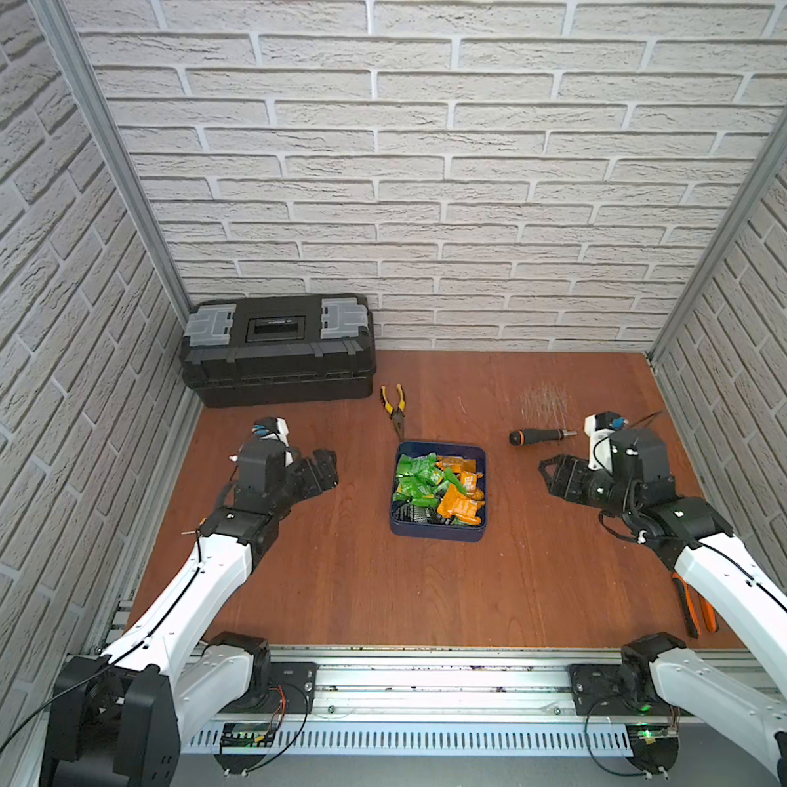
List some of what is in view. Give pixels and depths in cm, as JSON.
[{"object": "yellow handled needle-nose pliers", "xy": [397, 415], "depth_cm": 109.2}, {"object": "black toolbox grey latches", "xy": [285, 349], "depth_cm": 99.6}]
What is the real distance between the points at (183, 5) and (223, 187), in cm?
28.3
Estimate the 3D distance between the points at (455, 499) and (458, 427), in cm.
20.4
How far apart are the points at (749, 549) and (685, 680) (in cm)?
47.9
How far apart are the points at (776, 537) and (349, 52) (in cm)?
111.9
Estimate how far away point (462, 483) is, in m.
0.963
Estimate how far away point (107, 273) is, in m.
0.869
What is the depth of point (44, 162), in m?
0.718
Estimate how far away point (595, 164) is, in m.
0.902
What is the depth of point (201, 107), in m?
0.823
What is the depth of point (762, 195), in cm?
90.6
